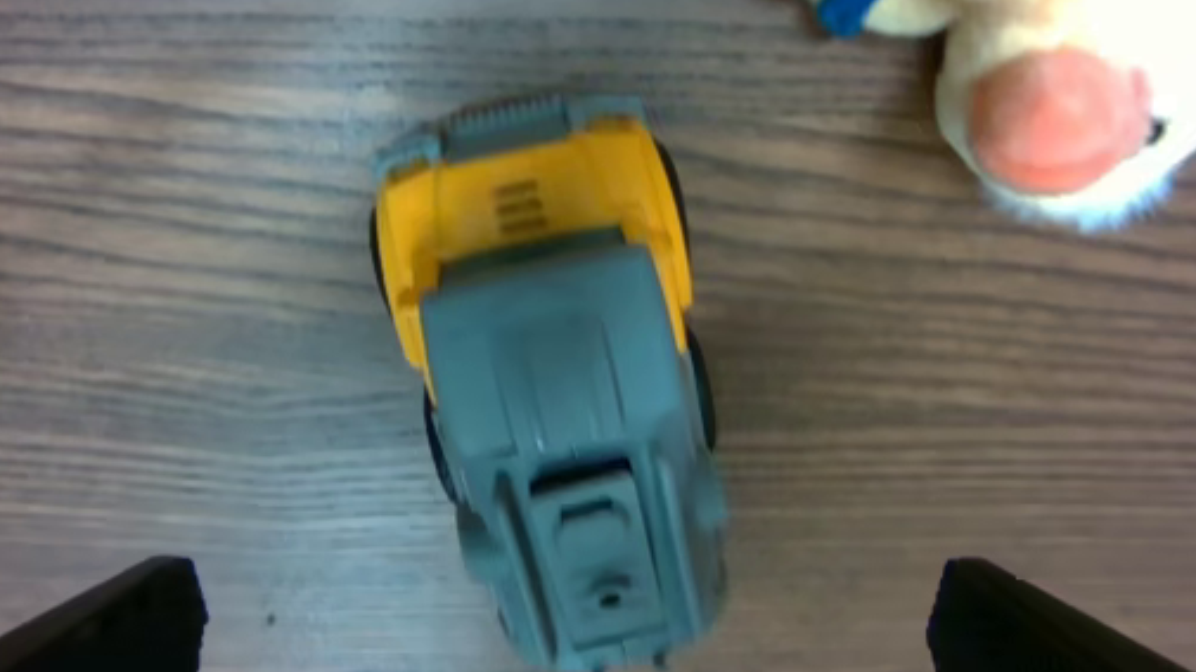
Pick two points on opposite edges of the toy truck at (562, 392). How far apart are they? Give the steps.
True size ≈ 10.9 cm
Edge pixels: (501, 106), (620, 663)
Size in pixels = √((620 − 501)² + (663 − 106)²) = 570 px
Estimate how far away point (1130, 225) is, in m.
0.191
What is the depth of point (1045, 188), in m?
0.134
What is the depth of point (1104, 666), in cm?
6.6
